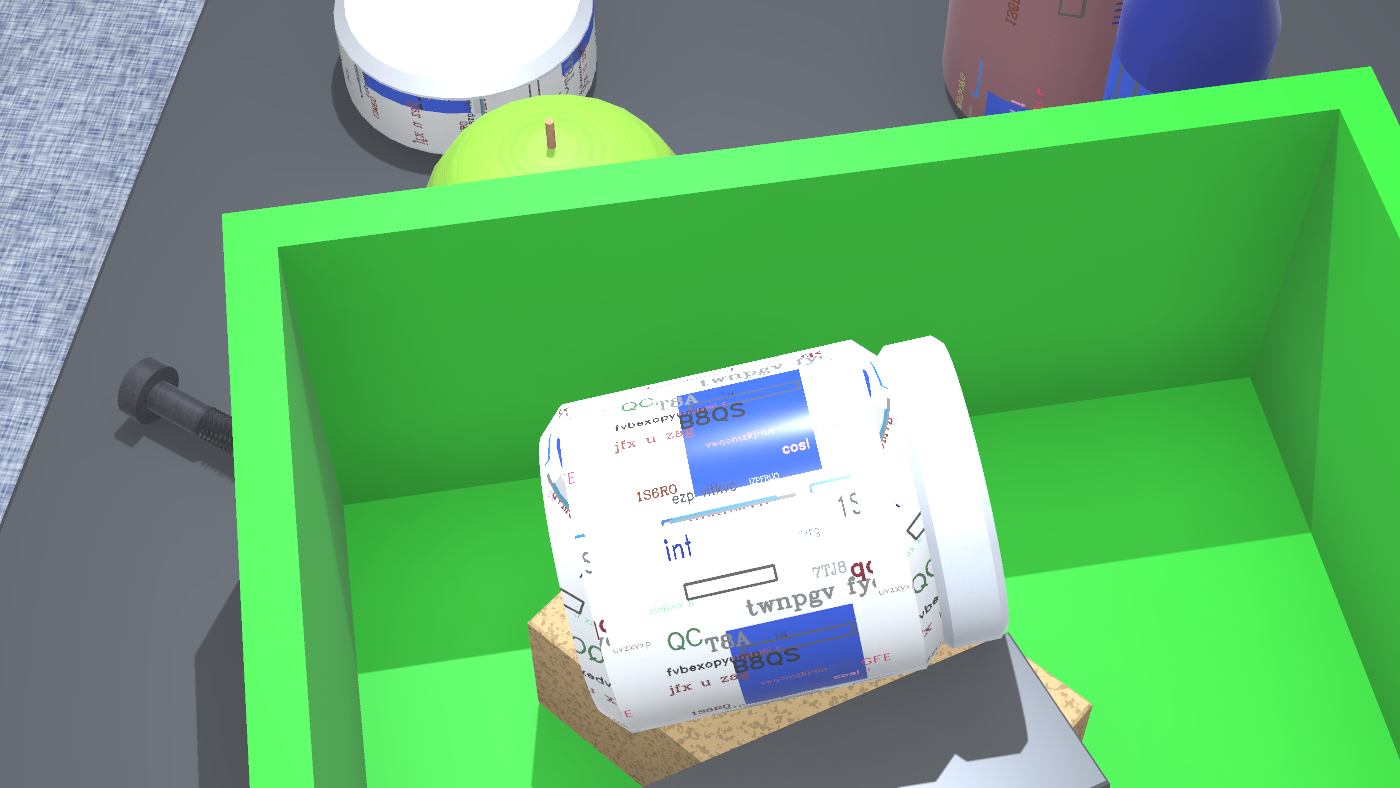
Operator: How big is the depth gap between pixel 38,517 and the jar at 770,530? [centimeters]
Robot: 17.2
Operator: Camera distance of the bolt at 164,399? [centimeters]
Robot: 64.2
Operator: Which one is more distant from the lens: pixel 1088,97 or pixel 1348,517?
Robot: pixel 1088,97
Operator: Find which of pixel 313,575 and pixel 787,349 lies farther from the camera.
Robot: pixel 787,349
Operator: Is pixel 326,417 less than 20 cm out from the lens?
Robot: no
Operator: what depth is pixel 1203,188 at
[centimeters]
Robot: 58.0
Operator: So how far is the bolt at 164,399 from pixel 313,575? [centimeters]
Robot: 15.0
